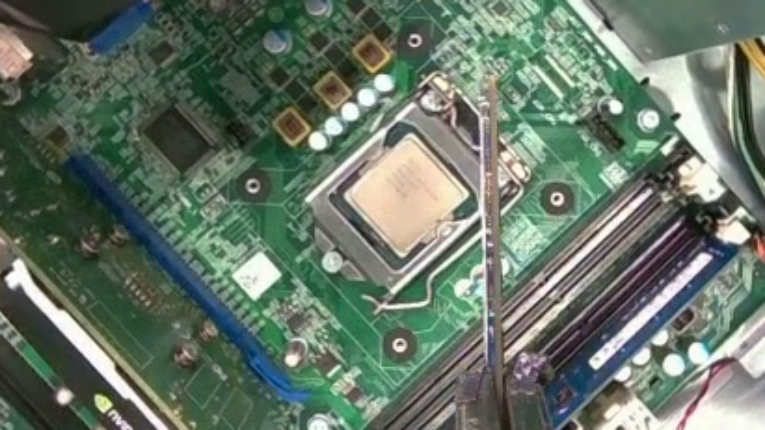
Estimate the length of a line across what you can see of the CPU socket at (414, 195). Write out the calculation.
Physical size ≈ 4.9 cm
Edge pixels: (365, 144), (462, 246)
Apparent size = √((462 - 365)² + (246 - 144)²) = 141 px
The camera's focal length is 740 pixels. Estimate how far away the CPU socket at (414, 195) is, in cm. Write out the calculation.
Depth = focal length · physical size / apparent size = 740 · 4.9 / 141 = 25.7 cm
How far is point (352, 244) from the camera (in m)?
0.252
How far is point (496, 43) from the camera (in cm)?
26.2
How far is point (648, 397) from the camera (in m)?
0.259
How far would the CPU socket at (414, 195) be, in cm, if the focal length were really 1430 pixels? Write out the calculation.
Depth = focal length · physical size / apparent size = 1430 · 4.9 / 141 = 49.7 cm
